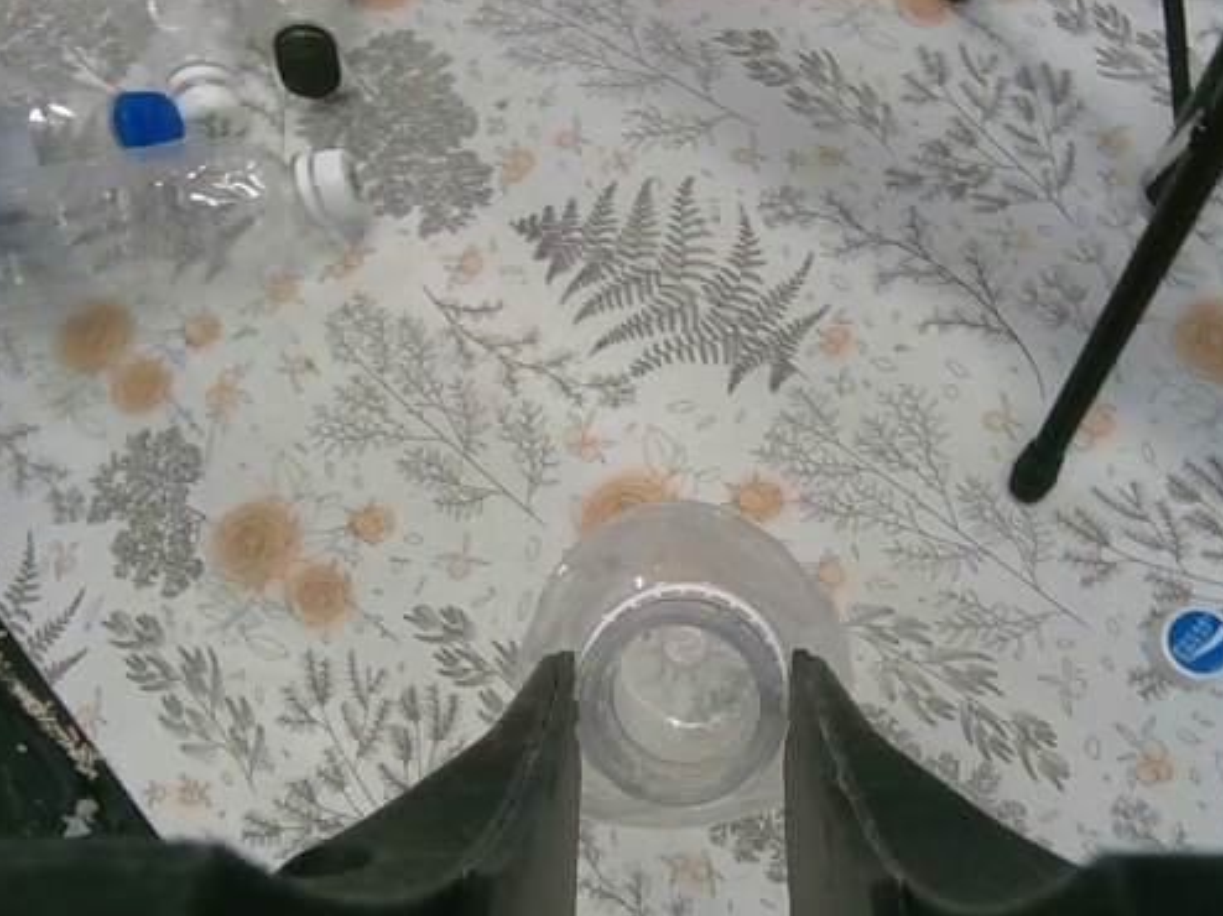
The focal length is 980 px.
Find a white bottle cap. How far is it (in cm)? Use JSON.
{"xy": [1192, 647], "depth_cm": 36.8}
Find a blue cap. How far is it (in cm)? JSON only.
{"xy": [147, 120], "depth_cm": 45.6}
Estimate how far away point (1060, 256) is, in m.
0.43
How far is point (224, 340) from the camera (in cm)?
46.6
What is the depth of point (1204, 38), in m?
0.46
